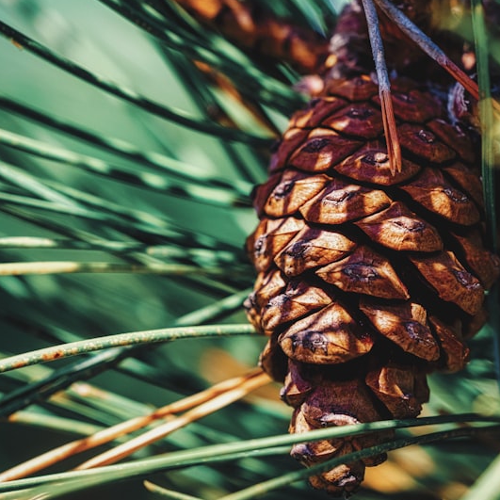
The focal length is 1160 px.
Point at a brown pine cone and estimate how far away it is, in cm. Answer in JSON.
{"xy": [366, 255], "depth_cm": 17.1}
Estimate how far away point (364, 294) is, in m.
0.17
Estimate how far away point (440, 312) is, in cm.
17.3
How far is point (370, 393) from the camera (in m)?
0.17
